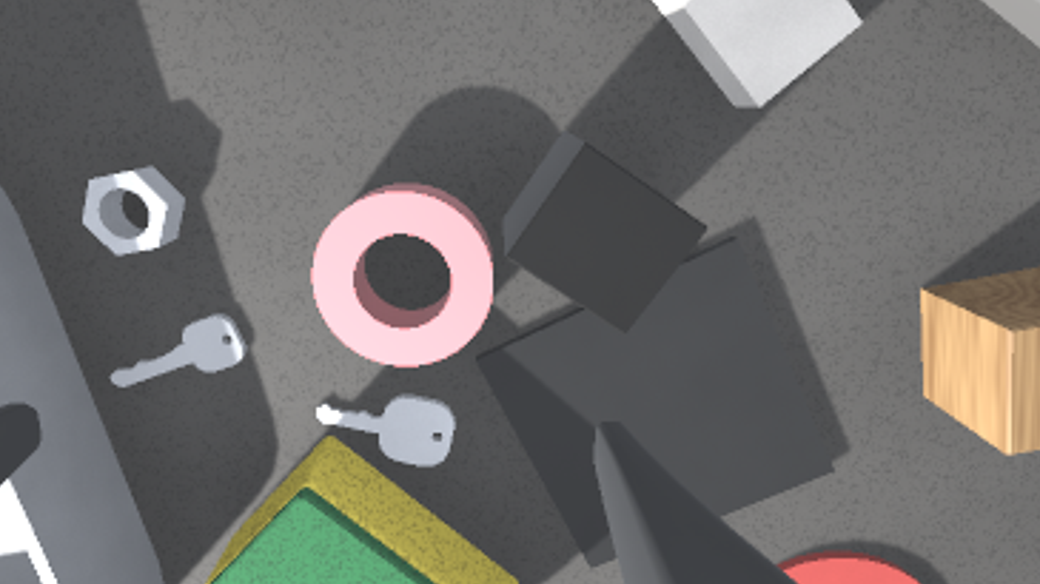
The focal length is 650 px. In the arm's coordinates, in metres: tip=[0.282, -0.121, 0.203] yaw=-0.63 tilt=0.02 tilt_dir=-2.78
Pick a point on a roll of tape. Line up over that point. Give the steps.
Roll of tape: at (380, 317)
Spot straight below the gripper: (407, 257)
Offset right in the picture ≈ -0.007 m
Offset up in the picture ≈ -0.018 m
Picture right, in the arm's axes = (cos(yaw), sin(yaw)) = (cos(-0.63), sin(-0.63)) = (0.808, -0.589)
Picture up, in the arm's axes = (-sin(yaw), cos(yaw)) = (0.589, 0.808)
Move = offset right × picture right + offset up × picture up = -0.007 × (0.808, -0.589) + (-0.018) × (0.589, 0.808) = (-0.016, -0.010) m
Goal = tip + move = (0.282, -0.121) + (-0.016, -0.010) = (0.266, -0.131) m
Distance to move = √((-0.016)² + (-0.010)²) = 0.019 m
Lined up before moving (within 0.02 m)? 0.019 < 0.02, so yes
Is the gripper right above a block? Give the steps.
Block: at (596, 232)
Spot straight below the gripper: (407, 257)
Offset right in the picture ≈ 0.056 m
Offset up in the picture ≈ 0.021 m
Picture right, in the arm's axes = (cos(yaw), sin(yaw)) = (cos(-0.63), sin(-0.63)) = (0.808, -0.589)
Picture up, in the arm's axes = (-sin(yaw), cos(yaw)) = (0.589, 0.808)
Move = offset right × picture right + offset up × picture up = 0.056 × (0.808, -0.589) + 0.021 × (0.589, 0.808) = (0.058, -0.016) m
Goal = tip + move = (0.282, -0.121) + (0.058, -0.016) = (0.340, -0.137) m
Distance to move = √(0.058² + (-0.016)²) = 0.060 m
Lined up (within 0.02 m)? 0.060 ≥ 0.02, so no
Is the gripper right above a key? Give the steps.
Key: at (403, 428)
Spot straight below the gripper: (407, 257)
Offset right in the picture ≈ -0.002 m
Offset up in the picture ≈ -0.066 m
Picture right, in the arm's axes = (cos(yaw), sin(yaw)) = (cos(-0.63), sin(-0.63)) = (0.808, -0.589)
Picture up, in the arm's axes = (-sin(yaw), cos(yaw)) = (0.589, 0.808)
Move = offset right × picture right + offset up × picture up = -0.002 × (0.808, -0.589) + (-0.066) × (0.589, 0.808) = (-0.040, -0.052) m
Goal = tip + move = (0.282, -0.121) + (-0.040, -0.052) = (0.242, -0.173) m
Distance to move = √((-0.040)² + (-0.052)²) = 0.066 m
Lined up (within 0.02 m)? 0.066 ≥ 0.02, so no
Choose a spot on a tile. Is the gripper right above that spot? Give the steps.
Tile: at (671, 391)
Spot straight below the gripper: (407, 257)
Offset right in the picture ≈ 0.096 m
Offset up in the picture ≈ -0.046 m
Picture right, in the arm's axes = (cos(yaw), sin(yaw)) = (cos(-0.63), sin(-0.63)) = (0.808, -0.589)
Picture up, in the arm's axes = (-sin(yaw), cos(yaw)) = (0.589, 0.808)
Move = offset right × picture right + offset up × picture up = 0.096 × (0.808, -0.589) + (-0.046) × (0.589, 0.808) = (0.050, -0.094) m
Goal = tip + move = (0.282, -0.121) + (0.050, -0.094) = (0.332, -0.215) m
Distance to move = √(0.050² + (-0.094)²) = 0.106 m
Lined up (within 0.02 m)? 0.106 ≥ 0.02, so no
